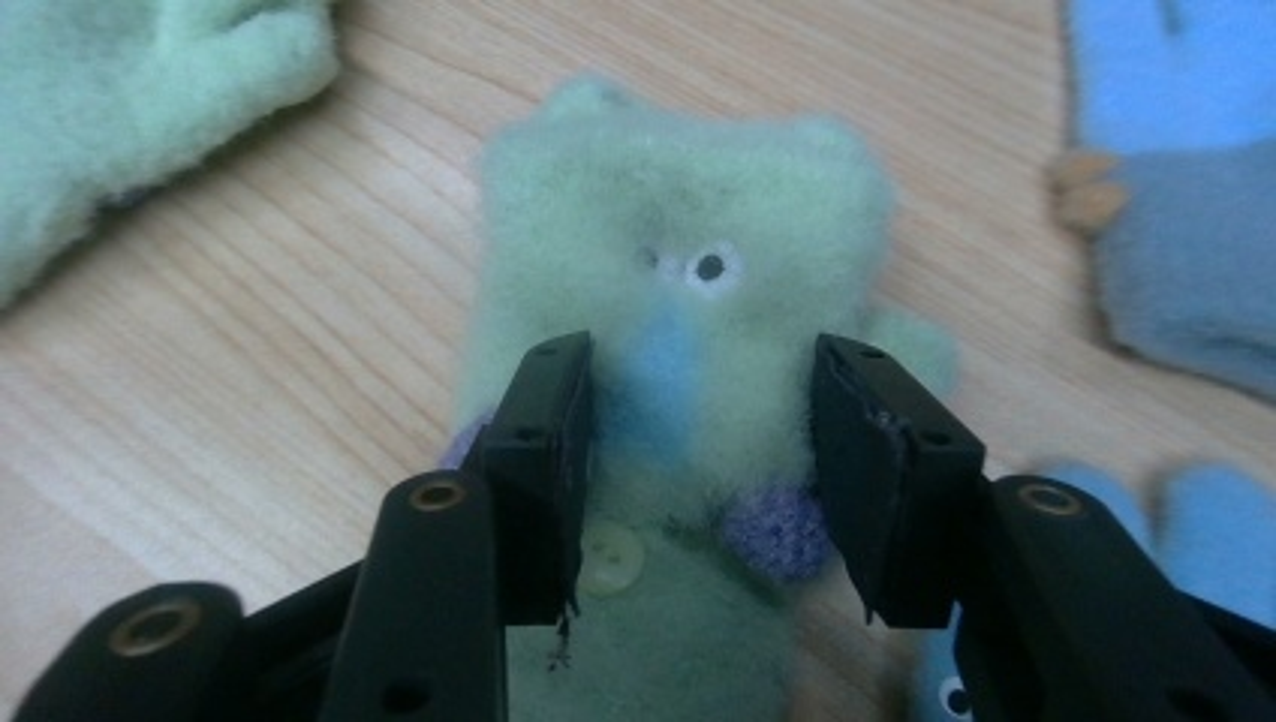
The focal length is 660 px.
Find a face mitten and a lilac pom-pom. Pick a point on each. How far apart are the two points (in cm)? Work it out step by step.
Face mitten: pixel (139, 82), depth ≈ 12.1 cm
Lilac pom-pom: pixel (771, 518), depth ≈ 8.6 cm
Gap in the image plane ≈ 13.2 cm
Depth gap = 12.1 - 8.6 = 3.5 cm
Distance = √(gap in the image plane² + depth gap²) = √(13.2² + 3.5²) = 13.7 cm
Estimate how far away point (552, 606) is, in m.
0.07
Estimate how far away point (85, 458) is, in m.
0.11
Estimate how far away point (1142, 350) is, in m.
0.12
